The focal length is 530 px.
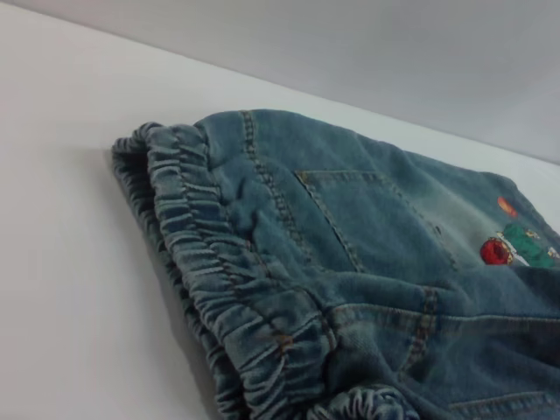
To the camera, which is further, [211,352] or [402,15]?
[402,15]

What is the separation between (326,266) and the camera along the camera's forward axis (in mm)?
362

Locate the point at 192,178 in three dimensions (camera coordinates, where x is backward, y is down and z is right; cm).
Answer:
(-34.1, -2.2, -5.2)

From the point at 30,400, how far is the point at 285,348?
0.386ft

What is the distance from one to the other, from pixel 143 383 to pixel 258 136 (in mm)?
208

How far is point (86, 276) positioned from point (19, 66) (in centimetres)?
16.7

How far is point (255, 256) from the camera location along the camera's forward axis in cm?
32.1

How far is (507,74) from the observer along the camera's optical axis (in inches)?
24.29

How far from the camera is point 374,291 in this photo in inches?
12.91

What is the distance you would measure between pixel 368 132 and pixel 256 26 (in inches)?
7.05

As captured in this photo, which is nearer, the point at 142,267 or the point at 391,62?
the point at 142,267

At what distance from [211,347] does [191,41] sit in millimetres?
270

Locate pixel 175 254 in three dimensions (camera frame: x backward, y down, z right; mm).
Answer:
(-303, 23, -56)

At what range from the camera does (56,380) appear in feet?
0.782

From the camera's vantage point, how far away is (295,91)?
53.0cm

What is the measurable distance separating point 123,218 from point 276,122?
0.508 feet

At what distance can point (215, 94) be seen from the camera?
1.495 ft

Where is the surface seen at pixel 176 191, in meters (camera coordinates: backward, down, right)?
(-0.328, -0.013, -0.060)

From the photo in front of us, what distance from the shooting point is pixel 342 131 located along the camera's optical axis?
480mm

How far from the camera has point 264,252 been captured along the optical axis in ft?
1.087
